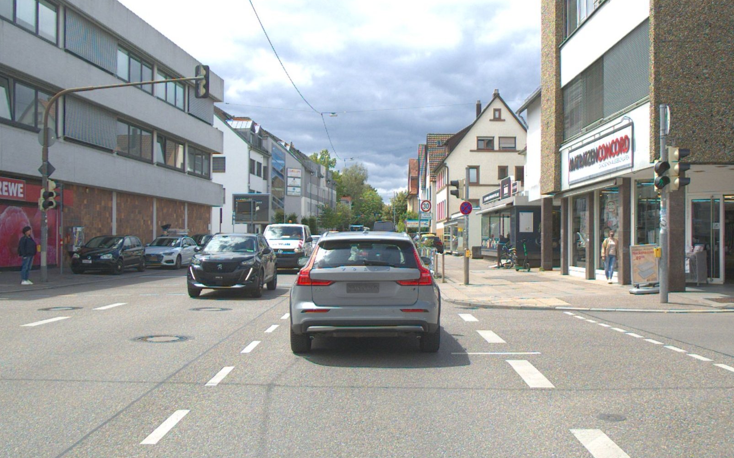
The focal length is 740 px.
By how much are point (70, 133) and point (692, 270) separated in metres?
25.8

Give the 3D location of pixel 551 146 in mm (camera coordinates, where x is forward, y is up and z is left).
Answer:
(26703, 2876, -6735)

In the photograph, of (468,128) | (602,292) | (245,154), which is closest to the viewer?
(602,292)

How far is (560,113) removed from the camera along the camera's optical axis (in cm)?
2610

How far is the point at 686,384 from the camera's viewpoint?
22.9ft

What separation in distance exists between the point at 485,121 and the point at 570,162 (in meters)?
42.2

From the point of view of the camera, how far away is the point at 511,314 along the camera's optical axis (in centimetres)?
1408

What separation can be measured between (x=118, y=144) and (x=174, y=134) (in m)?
6.66

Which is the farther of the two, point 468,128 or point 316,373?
point 468,128

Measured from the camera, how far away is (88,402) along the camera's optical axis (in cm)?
661

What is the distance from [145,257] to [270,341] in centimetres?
2263

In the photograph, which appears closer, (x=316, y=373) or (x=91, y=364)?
(x=316, y=373)

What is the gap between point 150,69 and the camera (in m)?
42.3

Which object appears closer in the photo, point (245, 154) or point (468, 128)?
point (468, 128)

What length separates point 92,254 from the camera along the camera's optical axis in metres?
28.1

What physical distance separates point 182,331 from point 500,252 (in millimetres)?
24714

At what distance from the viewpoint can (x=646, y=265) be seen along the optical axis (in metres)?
17.4

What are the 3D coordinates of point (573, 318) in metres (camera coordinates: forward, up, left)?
(12.99, -1.51, -3.66)

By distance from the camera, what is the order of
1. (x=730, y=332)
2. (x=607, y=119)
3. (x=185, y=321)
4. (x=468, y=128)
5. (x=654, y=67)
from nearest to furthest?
(x=730, y=332)
(x=185, y=321)
(x=654, y=67)
(x=607, y=119)
(x=468, y=128)

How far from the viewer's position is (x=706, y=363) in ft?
26.5

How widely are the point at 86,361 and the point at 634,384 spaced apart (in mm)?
6039

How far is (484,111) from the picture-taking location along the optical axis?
66.1m

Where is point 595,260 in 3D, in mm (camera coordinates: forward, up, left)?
(23684, -952, -7387)
